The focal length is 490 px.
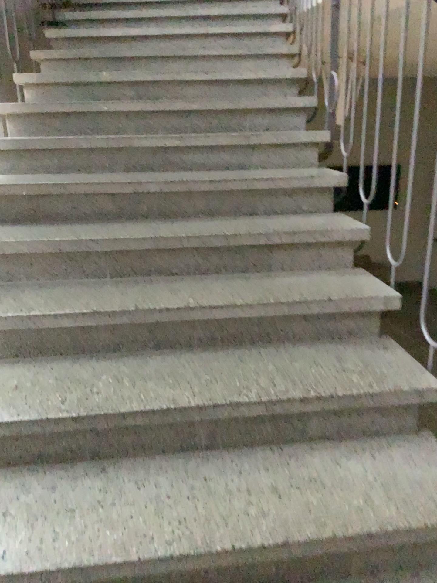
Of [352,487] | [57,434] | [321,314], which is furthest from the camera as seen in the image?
[321,314]

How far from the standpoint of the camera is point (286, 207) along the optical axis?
2.01m

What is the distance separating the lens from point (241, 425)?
1.30 metres

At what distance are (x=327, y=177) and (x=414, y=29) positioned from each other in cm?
70

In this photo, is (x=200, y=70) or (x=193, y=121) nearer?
(x=193, y=121)

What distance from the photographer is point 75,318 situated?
146 centimetres

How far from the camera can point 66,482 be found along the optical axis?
1206mm

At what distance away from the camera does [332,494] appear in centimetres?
115

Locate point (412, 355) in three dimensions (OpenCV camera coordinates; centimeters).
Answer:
(60, 22, 150)

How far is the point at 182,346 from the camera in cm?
155

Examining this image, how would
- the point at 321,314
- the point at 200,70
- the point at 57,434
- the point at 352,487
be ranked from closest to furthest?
the point at 352,487, the point at 57,434, the point at 321,314, the point at 200,70

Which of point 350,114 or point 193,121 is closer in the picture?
point 350,114

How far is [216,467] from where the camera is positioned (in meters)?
1.25

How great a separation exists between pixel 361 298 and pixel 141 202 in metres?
0.96

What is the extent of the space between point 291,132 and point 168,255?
962mm

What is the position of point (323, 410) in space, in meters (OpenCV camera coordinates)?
(0.28, 0.33, 1.30)

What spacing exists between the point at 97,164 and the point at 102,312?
3.28 ft

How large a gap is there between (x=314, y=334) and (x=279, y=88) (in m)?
1.71

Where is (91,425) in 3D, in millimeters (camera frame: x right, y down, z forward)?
(-326, 362, 1250)

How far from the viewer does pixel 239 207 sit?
78.5 inches

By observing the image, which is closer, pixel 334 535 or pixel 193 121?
pixel 334 535

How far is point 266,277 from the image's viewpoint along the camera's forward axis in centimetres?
172

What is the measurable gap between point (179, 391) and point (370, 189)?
1.09 metres
